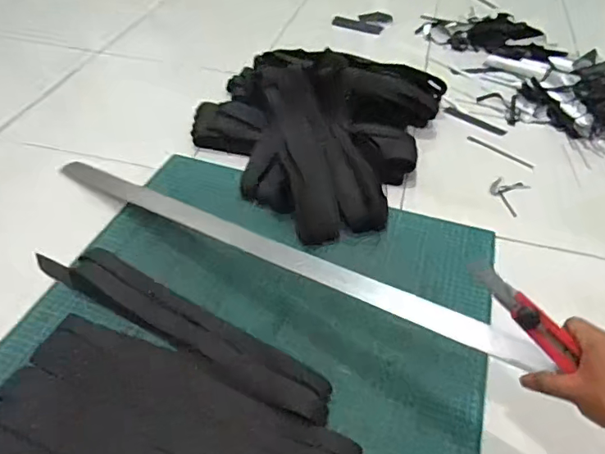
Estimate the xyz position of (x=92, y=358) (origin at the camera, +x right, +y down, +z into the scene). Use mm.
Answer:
(-261, 163, 638)

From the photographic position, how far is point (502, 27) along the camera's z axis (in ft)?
4.441

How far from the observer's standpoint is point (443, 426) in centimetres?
59.9

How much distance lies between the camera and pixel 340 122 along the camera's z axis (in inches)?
37.31

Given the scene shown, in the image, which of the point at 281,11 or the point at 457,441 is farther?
the point at 281,11

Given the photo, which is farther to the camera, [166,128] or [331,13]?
[331,13]

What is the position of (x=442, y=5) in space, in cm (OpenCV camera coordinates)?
(42.4, -67.3, 155.9)

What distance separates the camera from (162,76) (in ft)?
3.901

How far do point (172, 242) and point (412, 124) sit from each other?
21.47 inches

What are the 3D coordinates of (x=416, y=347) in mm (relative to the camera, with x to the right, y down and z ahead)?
(149, 156, 668)

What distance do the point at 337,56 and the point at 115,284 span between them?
23.09 inches

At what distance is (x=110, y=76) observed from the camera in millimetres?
1200

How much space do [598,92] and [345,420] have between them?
94.3 centimetres

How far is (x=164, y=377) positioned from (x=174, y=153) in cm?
47.9

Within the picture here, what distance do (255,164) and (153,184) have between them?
18.4 centimetres

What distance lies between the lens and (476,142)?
3.392 feet

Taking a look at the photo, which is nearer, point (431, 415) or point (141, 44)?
point (431, 415)

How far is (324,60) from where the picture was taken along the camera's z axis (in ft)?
3.276

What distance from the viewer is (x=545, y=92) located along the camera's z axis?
1.151 metres

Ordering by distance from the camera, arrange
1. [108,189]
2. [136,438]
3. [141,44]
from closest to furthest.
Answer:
[136,438], [108,189], [141,44]

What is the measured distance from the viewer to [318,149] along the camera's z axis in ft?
2.977

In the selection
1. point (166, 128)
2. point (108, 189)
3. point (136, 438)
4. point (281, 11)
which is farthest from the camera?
point (281, 11)

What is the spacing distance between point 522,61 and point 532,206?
0.540 meters
